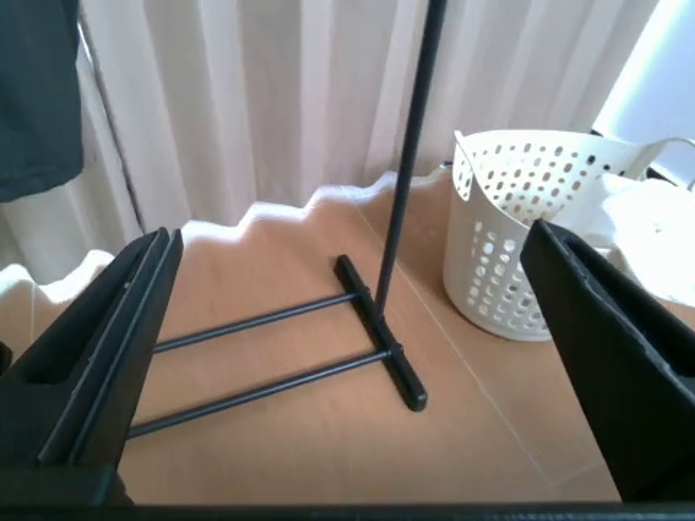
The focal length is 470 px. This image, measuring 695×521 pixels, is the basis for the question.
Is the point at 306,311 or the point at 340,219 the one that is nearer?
the point at 306,311

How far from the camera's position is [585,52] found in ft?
4.456

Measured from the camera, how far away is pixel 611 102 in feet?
5.010

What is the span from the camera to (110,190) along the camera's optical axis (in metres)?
0.956

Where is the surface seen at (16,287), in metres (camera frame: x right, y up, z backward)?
(-0.787, -0.064, -1.064)

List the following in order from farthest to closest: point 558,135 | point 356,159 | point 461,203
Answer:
point 356,159 > point 558,135 > point 461,203

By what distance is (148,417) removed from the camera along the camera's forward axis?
86.6cm

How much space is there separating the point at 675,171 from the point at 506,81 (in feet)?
1.823

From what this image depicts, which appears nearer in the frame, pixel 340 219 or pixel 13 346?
pixel 13 346

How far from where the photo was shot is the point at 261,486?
0.798 m

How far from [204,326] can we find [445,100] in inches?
33.48

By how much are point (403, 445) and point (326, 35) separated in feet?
2.834

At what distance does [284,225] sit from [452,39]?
0.625 metres

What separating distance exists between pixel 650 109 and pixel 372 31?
89.9 centimetres

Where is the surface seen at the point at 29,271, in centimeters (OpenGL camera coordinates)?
(-73.4, -2.5, -103.6)

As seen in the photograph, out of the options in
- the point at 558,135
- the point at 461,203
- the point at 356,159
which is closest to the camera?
the point at 461,203

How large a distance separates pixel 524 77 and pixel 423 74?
0.853 m

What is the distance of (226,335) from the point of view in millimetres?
1014

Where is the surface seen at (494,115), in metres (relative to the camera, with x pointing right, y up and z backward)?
(0.425, 0.425, -1.403)

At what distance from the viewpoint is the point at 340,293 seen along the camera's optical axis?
3.694 ft

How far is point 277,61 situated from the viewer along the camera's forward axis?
1007 mm

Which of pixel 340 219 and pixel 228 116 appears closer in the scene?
pixel 228 116

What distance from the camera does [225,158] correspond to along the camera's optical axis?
42.59 inches
